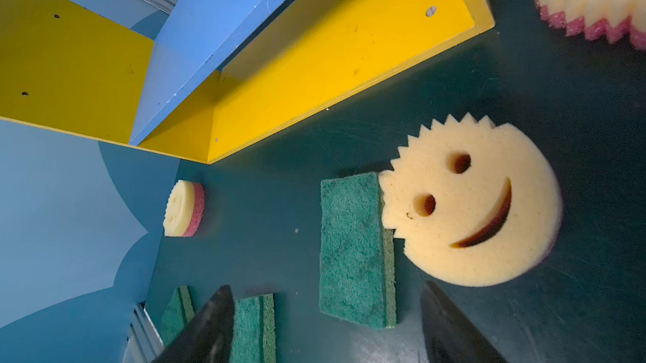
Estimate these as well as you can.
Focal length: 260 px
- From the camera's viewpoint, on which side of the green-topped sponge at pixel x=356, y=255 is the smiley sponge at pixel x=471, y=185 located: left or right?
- right
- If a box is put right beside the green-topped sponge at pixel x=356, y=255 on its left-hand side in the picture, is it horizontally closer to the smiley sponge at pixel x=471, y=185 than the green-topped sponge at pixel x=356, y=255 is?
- no
